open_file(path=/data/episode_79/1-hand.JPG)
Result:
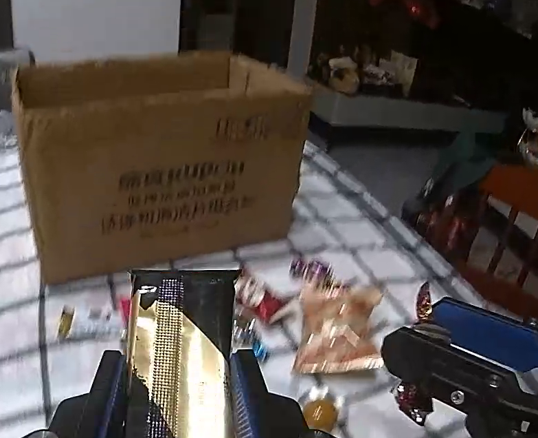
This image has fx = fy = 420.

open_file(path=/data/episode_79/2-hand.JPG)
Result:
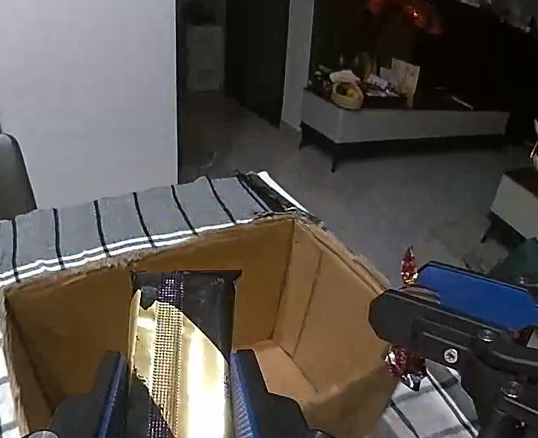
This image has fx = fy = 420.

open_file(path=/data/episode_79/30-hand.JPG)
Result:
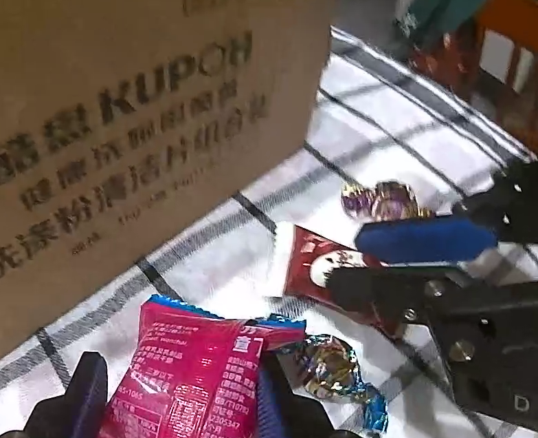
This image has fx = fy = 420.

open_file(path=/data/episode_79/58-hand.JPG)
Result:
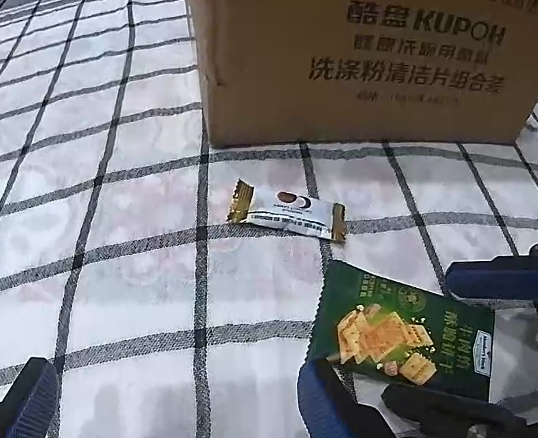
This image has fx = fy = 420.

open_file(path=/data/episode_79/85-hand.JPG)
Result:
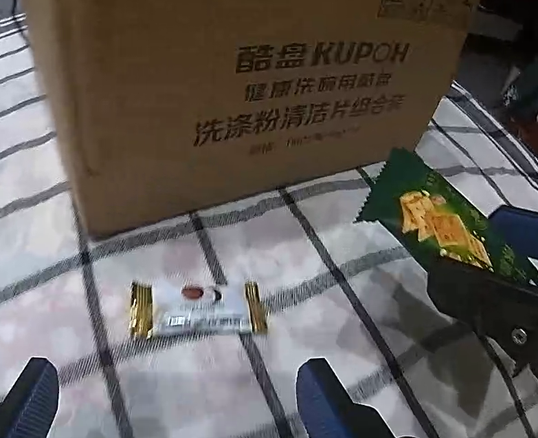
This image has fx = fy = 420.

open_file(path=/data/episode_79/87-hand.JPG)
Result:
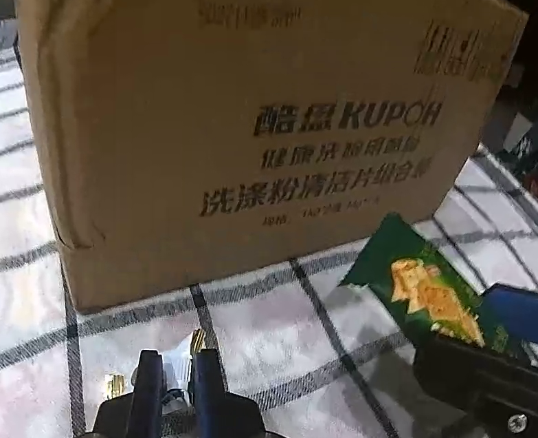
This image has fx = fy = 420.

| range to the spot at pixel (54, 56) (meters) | 0.091 |
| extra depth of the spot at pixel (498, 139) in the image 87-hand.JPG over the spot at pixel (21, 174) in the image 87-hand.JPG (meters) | 2.167 |
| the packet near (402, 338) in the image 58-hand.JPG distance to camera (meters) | 0.167 |
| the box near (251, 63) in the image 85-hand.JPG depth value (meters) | 0.163 |
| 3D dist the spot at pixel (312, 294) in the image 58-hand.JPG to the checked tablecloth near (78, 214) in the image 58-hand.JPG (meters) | 0.125 |
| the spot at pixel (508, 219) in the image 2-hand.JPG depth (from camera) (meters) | 1.822 |
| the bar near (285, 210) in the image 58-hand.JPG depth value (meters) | 0.206 |
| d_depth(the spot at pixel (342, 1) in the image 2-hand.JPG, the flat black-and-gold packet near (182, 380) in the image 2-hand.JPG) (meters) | 2.194 |
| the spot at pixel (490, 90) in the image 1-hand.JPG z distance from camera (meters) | 3.171 |
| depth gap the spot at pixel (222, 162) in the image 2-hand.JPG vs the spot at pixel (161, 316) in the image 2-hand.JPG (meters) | 2.281 |
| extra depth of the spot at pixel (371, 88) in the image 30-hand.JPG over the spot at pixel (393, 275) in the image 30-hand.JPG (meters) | 0.171 |
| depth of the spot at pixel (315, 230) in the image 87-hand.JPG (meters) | 0.209 |
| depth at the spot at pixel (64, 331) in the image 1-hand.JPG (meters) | 0.272 |
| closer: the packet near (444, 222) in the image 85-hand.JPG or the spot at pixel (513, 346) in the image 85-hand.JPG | spot at pixel (513, 346) in the image 85-hand.JPG |
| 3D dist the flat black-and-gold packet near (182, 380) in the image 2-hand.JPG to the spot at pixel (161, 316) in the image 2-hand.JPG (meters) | 0.023 |
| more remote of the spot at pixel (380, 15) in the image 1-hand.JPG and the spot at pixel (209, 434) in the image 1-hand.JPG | spot at pixel (380, 15) in the image 1-hand.JPG |
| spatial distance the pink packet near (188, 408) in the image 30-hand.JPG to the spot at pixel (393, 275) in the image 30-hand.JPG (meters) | 0.078 |
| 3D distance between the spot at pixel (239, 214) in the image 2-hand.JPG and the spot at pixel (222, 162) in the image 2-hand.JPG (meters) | 1.833 |
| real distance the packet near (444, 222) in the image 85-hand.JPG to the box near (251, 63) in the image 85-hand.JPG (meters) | 0.094 |
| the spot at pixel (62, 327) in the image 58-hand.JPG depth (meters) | 0.164 |
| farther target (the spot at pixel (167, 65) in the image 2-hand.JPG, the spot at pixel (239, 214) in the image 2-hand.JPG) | spot at pixel (167, 65) in the image 2-hand.JPG |
